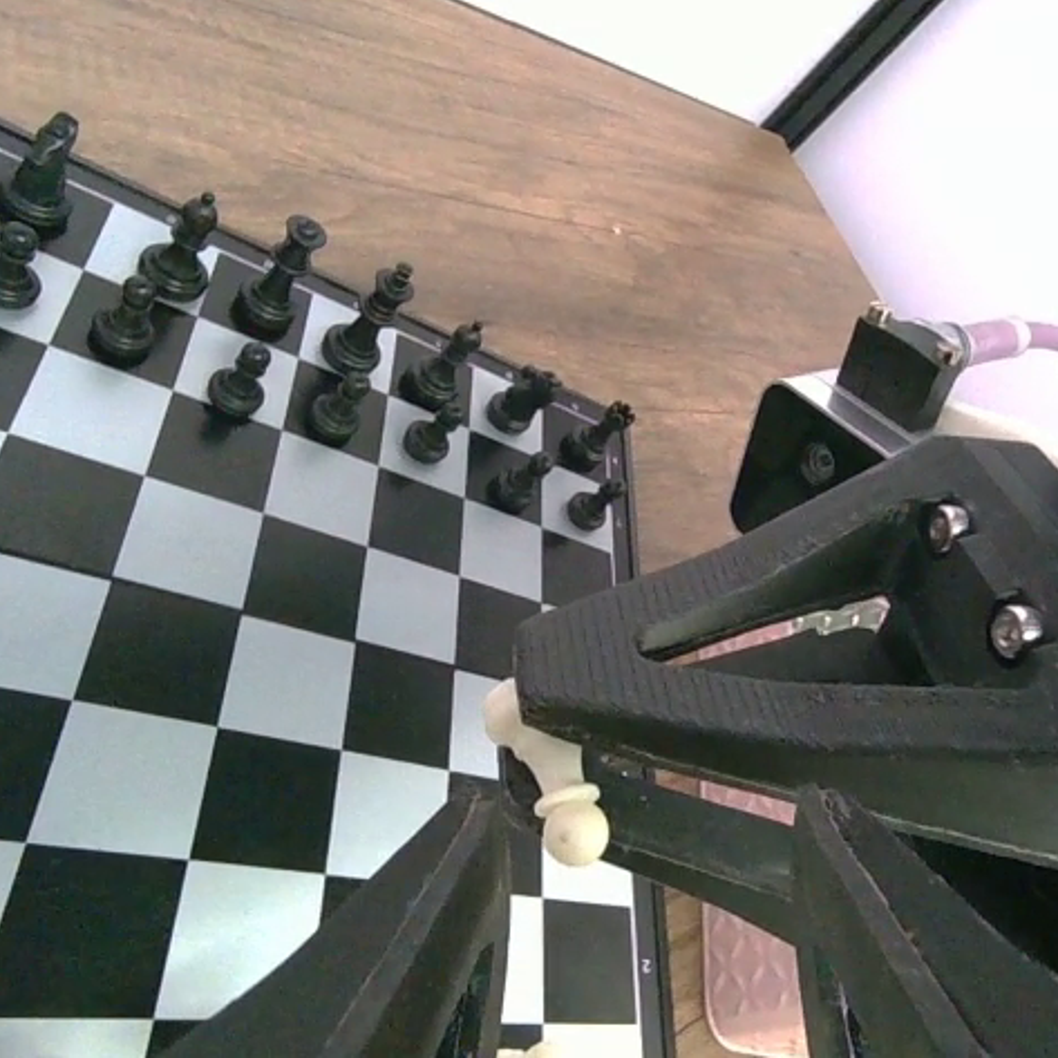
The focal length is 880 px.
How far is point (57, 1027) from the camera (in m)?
0.167
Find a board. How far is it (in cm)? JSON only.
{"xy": [218, 643], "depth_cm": 22.4}
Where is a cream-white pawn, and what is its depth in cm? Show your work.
Pixel: (575, 824)
Endpoints: (504, 681), (594, 861)
Apparent size = √((594 − 504)² + (861 − 681)²) = 201 px
Physical size ≈ 2.6 cm
Depth = focal length × physical size ÷ apparent size = 880 × 2.6 ÷ 201 = 11.4 cm
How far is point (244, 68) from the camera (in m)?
0.365
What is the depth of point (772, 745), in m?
0.103
